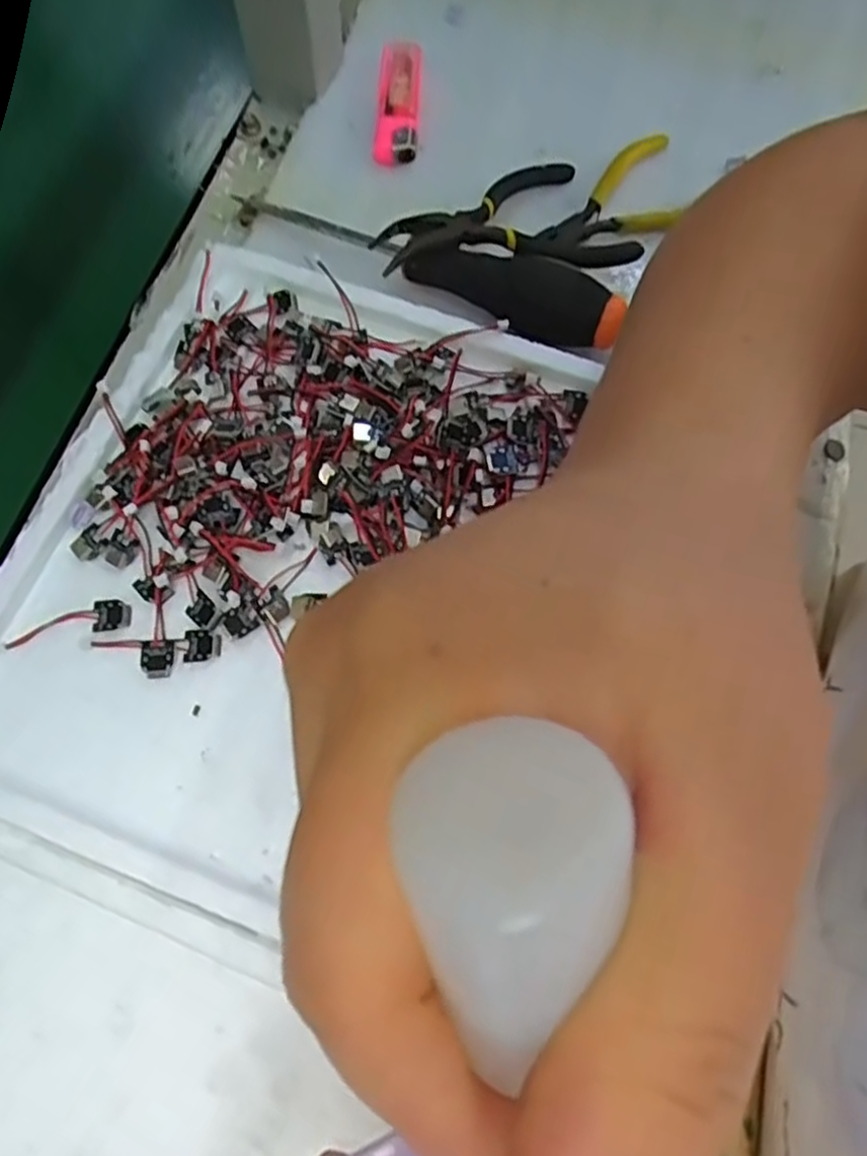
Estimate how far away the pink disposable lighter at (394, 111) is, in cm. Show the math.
Opposite edges: (404, 42), (393, 166)
Real size ≈ 6.5 cm
Size in pixels = √((404 − 393)² + (166 − 42)²) = 124 px
Focal length ≈ 730 px
Depth = focal length × real size ÷ size in pixels = 730 × 6.5 ÷ 124 = 38.3 cm
